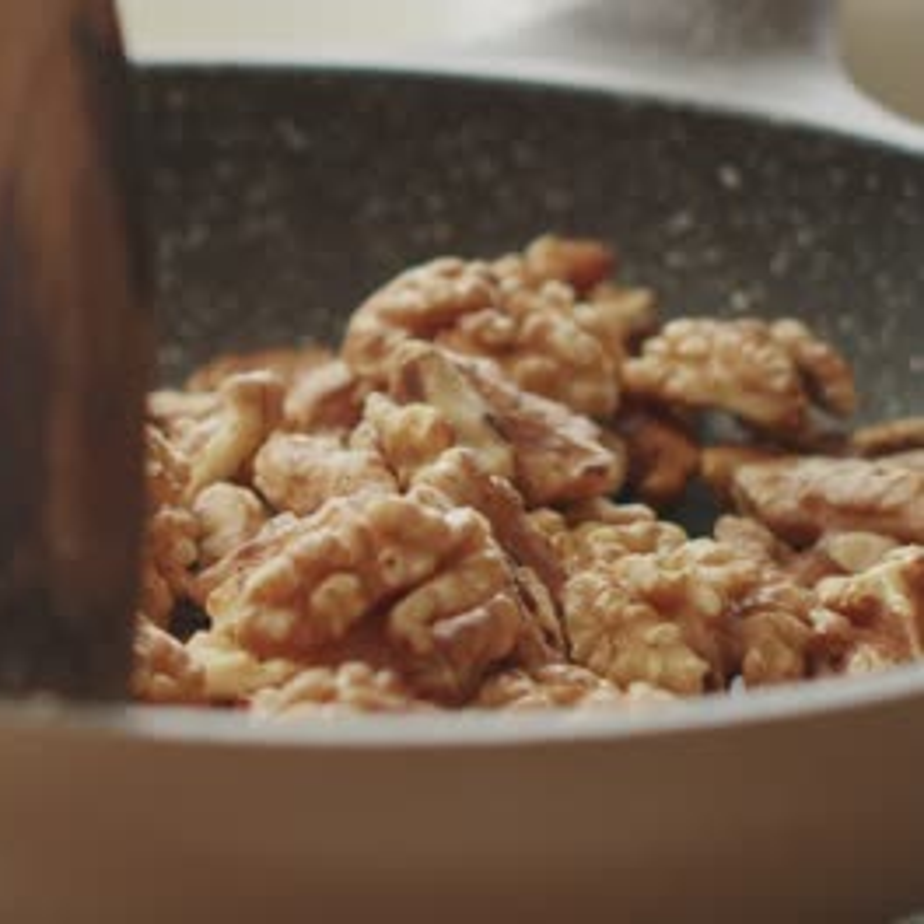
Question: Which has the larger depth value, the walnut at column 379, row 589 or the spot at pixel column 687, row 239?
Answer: Probably the spot at pixel column 687, row 239.

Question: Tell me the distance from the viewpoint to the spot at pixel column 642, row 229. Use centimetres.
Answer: Maybe 55.9 cm.

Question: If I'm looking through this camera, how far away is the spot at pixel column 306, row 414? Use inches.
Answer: I'd say 19.9 in.

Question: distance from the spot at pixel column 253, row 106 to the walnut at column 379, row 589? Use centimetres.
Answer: roughly 14.9 cm

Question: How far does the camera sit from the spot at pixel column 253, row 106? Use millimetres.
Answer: I'd say 564 mm.

